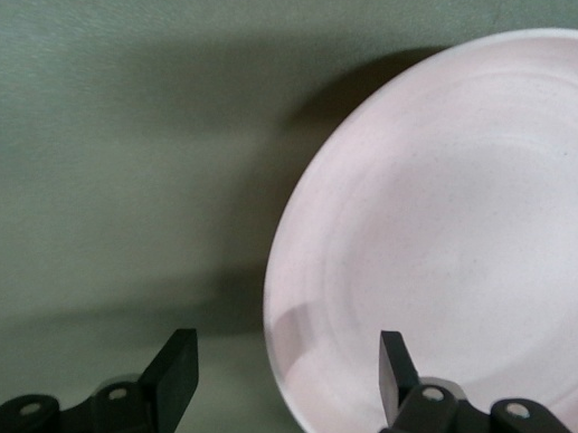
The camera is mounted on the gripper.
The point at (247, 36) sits 5.6 in from the camera.
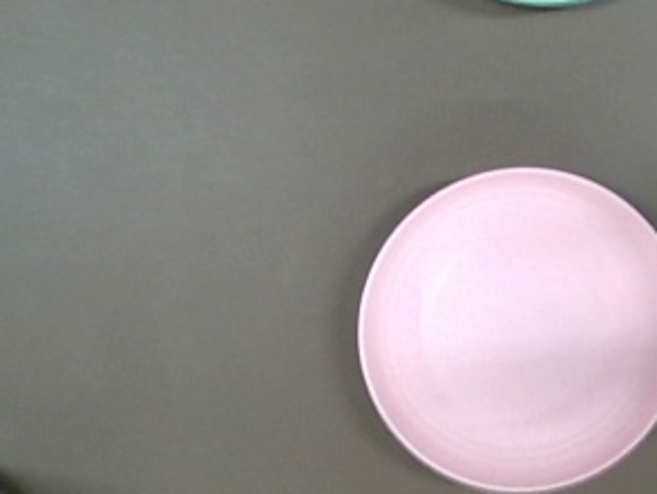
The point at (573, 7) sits 20.3 in from the camera.
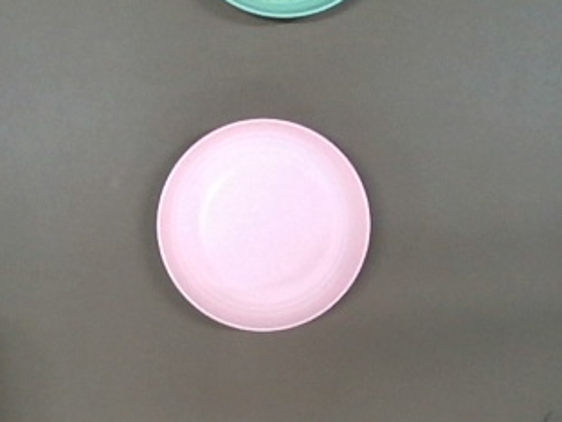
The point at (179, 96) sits 26.1 in from the camera.
